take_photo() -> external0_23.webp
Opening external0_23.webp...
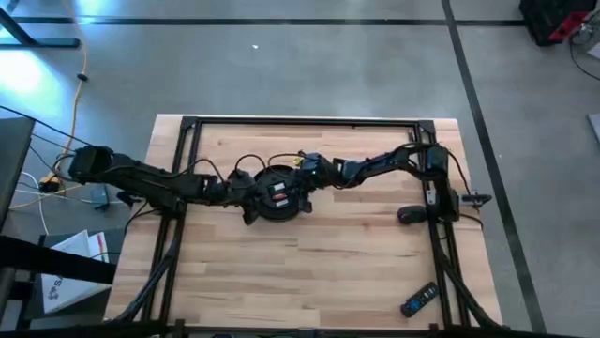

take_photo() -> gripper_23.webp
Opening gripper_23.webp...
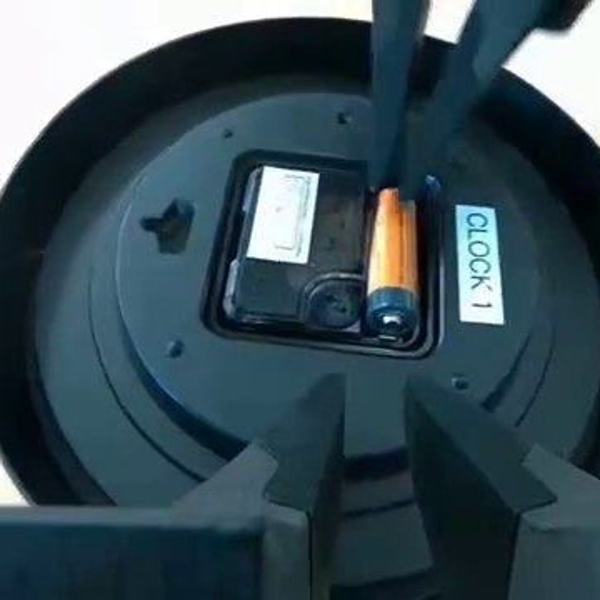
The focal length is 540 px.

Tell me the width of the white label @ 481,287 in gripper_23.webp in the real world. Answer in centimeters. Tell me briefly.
Best guess: 1.3cm.
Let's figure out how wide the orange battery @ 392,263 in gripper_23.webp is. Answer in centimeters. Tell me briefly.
Maybe 1.4cm.
